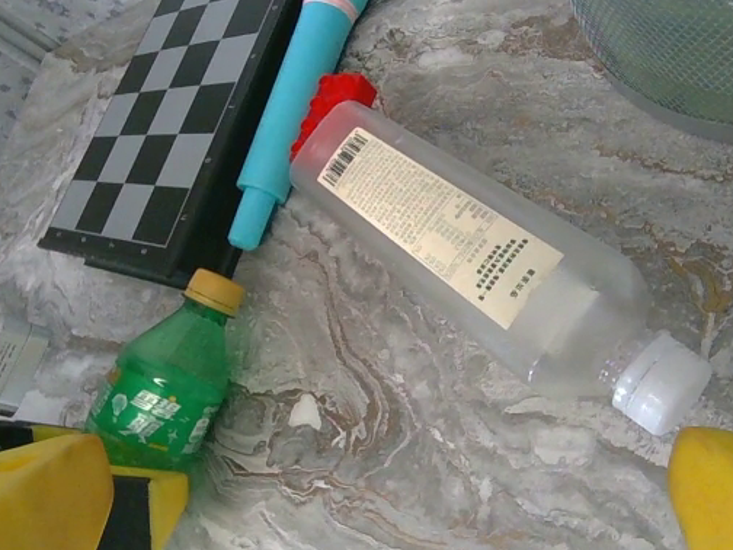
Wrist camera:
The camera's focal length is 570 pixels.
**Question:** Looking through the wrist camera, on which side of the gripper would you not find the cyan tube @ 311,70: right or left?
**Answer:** right

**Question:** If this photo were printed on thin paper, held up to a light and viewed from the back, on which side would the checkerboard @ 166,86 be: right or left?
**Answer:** right

